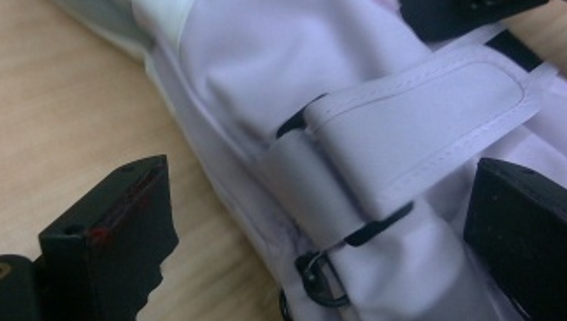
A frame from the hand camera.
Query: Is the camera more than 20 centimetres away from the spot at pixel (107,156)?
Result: no
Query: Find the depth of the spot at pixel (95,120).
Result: 14.3 centimetres
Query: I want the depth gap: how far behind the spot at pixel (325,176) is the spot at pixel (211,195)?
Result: 5.7 centimetres
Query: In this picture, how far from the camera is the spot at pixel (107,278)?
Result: 6.6 centimetres
